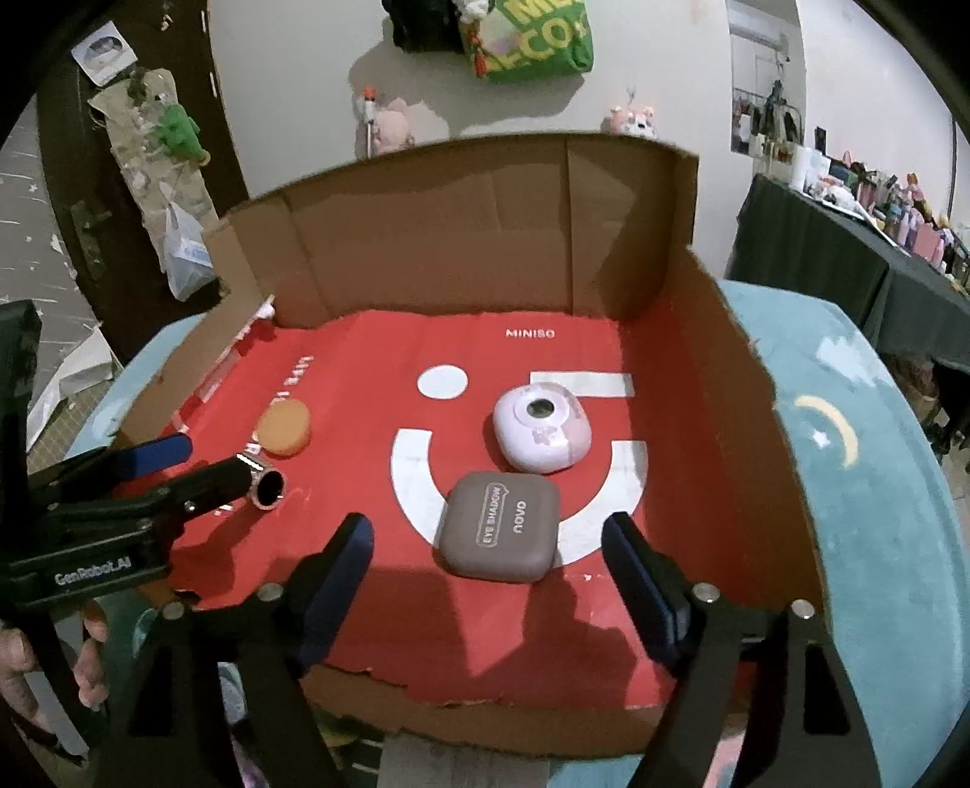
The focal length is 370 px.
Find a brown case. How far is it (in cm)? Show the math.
Position in the image: (500, 529)
Opposite edges: (442, 521), (557, 531)
Size in the image = √((557 - 442)² + (531 - 521)²) = 115 px
Actual size ≈ 4.8 cm
Depth = focal length × actual size / size in the image = 370 × 4.8 / 115 = 15.4 cm
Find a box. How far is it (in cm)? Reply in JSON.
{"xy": [530, 222], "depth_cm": 22.2}
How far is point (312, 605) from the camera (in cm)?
6.7
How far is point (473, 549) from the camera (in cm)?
14.2
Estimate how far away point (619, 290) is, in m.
0.24
